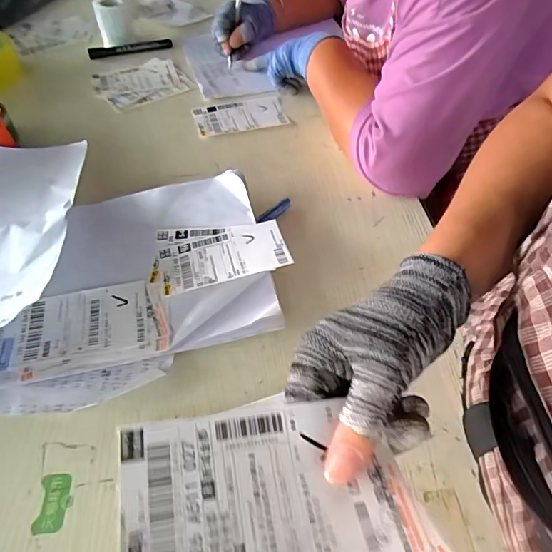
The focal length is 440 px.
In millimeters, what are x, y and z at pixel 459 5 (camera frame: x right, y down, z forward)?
(167, -246, 400)

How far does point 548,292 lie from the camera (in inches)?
9.03

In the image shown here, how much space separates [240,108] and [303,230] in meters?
0.249

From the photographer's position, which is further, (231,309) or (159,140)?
(159,140)

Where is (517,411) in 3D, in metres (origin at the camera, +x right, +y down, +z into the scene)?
(0.140, 0.078, 0.255)

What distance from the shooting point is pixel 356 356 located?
8.72 inches

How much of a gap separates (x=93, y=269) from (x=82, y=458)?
18.3cm

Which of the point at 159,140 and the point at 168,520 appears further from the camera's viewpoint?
the point at 159,140

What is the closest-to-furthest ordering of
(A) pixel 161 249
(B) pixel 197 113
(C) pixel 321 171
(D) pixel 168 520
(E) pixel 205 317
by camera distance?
(D) pixel 168 520
(E) pixel 205 317
(A) pixel 161 249
(C) pixel 321 171
(B) pixel 197 113

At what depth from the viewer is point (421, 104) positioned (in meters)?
0.440

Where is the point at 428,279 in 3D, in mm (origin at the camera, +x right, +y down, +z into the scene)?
(85, 2, 244)

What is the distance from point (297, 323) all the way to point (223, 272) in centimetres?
8.8

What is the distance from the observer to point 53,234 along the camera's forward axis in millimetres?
421

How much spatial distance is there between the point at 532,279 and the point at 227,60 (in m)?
0.598

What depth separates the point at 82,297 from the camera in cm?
42.4

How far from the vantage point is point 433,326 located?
0.752 ft

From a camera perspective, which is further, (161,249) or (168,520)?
(161,249)

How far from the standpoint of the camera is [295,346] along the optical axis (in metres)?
0.412

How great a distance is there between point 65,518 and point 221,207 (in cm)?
32.0

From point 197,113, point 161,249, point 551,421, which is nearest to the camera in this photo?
point 551,421

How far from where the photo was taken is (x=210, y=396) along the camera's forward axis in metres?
0.373

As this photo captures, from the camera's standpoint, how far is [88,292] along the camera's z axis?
16.83 inches

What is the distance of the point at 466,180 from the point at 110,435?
0.336 m
